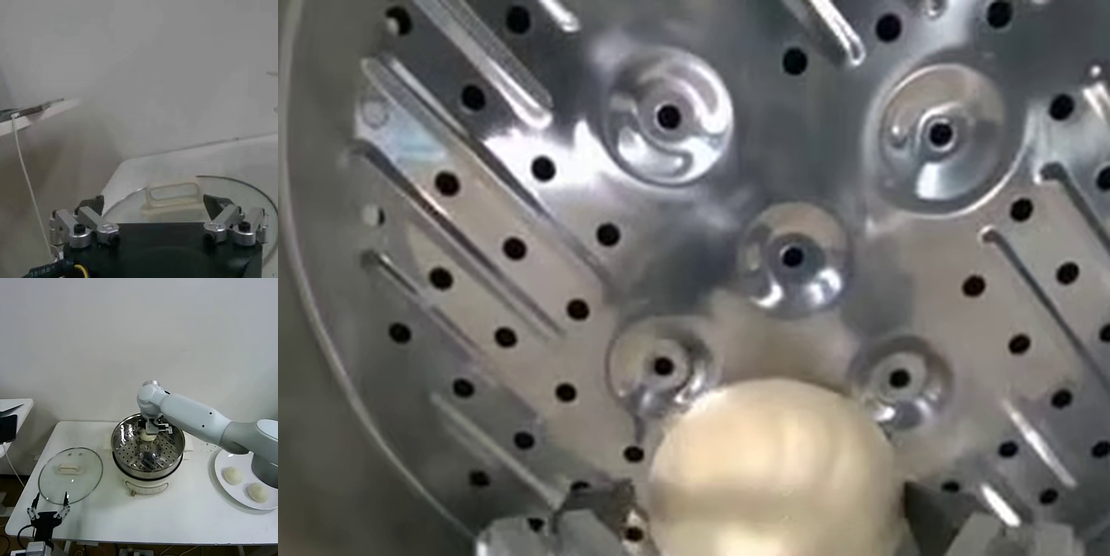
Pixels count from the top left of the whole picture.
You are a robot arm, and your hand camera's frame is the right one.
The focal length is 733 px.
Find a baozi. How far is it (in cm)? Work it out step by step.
Location: (765, 476)
Opposite edges: (651, 471), (898, 471)
Size in pixels = 898 - 651 = 247 px
Real size ~ 8.0 cm
Distance = focal length * real size / size in pixels = 733 * 8.0 / 247 = 23.7 cm
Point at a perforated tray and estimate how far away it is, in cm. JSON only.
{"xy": [771, 156], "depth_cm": 19.7}
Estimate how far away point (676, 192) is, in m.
0.201
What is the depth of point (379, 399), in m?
0.226
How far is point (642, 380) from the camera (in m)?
0.224
